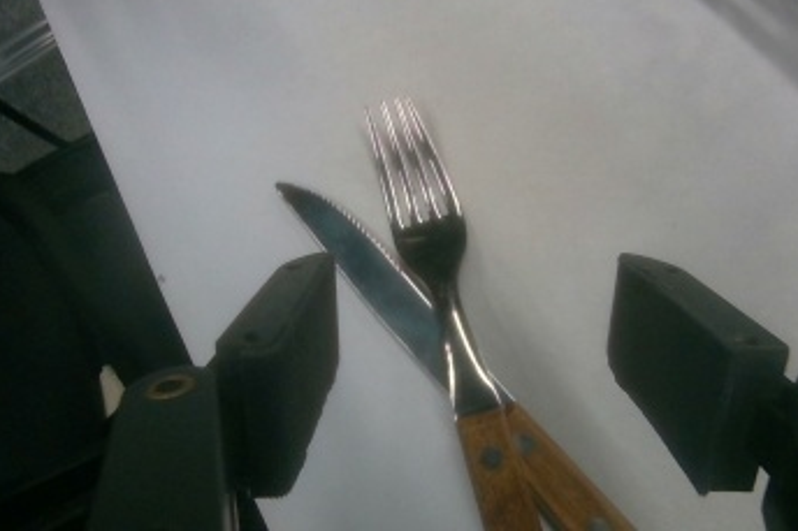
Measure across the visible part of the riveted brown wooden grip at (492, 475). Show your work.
True size ~ 1.3 cm
Edges: (474, 482), (521, 466)
Size in the image = sqrt((521 - 474)**2 + (482 - 466)**2) = 50 px
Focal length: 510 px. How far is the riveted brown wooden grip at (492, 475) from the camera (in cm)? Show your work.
Distance = focal length * true size / size in the image = 510 * 1.3 / 50 = 13.3 cm
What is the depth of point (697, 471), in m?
0.075
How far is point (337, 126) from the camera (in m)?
0.185
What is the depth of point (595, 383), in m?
0.148
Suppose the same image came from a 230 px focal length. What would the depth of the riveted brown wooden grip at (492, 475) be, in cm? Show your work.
Distance = focal length * true size / size in the image = 230 * 1.3 / 50 = 6.0 cm
